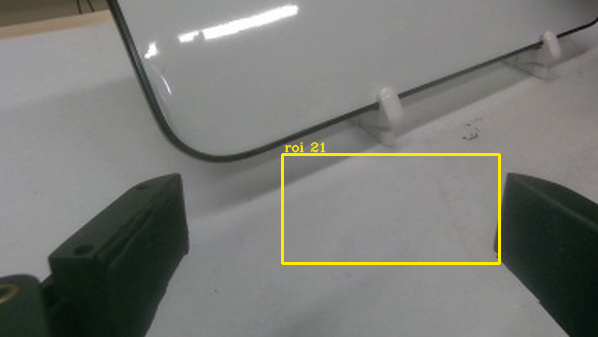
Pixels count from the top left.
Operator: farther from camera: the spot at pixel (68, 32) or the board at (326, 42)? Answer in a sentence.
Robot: The spot at pixel (68, 32) is farther.
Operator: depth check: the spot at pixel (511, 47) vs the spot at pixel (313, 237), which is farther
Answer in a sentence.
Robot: My answer is the spot at pixel (511, 47).
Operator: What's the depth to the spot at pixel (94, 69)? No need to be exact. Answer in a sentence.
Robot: It's about 11 inches away.
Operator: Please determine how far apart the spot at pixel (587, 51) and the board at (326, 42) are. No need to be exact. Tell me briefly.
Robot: Around 11 inches, point to point.
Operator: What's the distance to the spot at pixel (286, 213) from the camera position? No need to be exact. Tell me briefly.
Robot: Depth: 7 inches.
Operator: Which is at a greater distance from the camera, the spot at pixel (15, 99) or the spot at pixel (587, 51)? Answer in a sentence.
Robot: My answer is the spot at pixel (587, 51).
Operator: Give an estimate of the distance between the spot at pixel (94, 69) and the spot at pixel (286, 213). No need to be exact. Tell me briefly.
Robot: Straight line: 8 inches.
